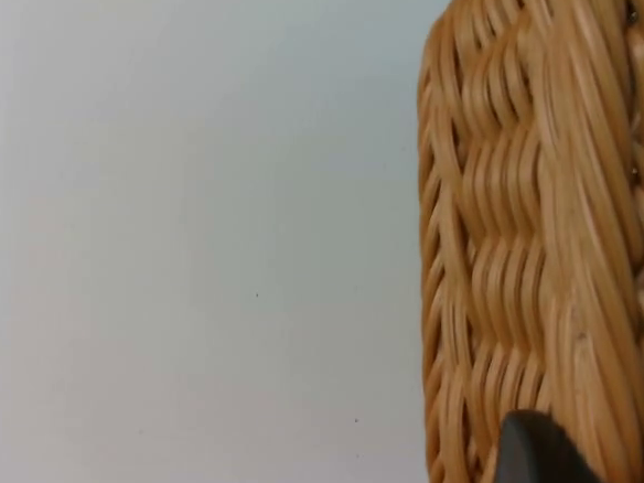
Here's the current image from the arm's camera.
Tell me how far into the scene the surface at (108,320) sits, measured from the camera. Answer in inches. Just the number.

10.9

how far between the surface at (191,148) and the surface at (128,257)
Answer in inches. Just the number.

2.4

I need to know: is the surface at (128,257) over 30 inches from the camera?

no

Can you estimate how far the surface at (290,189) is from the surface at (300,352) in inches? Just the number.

3.1

